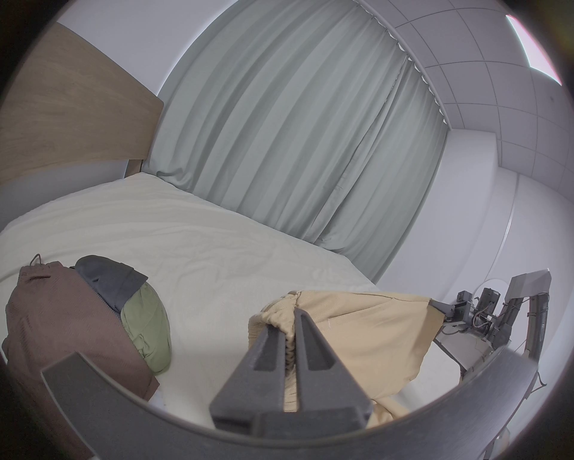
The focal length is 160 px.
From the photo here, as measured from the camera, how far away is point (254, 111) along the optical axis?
88.0 cm

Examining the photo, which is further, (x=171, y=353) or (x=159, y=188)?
(x=159, y=188)

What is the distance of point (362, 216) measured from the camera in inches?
57.45

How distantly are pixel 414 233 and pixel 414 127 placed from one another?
130.3cm

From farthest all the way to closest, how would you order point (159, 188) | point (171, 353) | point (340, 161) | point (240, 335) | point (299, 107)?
point (340, 161) → point (299, 107) → point (159, 188) → point (240, 335) → point (171, 353)

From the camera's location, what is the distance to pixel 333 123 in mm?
1038

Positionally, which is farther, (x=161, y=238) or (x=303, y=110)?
(x=303, y=110)

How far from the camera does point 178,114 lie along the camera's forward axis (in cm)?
68.8

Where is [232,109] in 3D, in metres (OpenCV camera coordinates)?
(-0.353, -0.787, 0.817)

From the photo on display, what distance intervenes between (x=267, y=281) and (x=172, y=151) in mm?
979

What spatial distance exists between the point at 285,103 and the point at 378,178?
1070 mm

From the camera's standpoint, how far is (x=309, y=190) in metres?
1.243

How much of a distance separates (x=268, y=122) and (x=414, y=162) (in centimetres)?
167.7

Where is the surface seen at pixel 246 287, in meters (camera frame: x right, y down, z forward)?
(-0.123, 0.172, 0.445)

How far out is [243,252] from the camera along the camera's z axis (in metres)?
0.633

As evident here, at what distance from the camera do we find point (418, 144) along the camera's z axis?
51.80 inches

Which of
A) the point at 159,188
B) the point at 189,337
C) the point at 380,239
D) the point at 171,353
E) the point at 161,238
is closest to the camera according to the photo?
the point at 171,353

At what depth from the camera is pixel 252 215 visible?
116.8 centimetres

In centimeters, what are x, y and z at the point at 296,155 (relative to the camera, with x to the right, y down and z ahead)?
(6.9, -55.7, 107.8)

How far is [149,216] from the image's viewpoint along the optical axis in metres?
0.456

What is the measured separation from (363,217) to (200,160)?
4.908 ft

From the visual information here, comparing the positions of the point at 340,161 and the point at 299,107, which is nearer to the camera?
the point at 299,107

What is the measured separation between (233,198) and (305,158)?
0.614 m
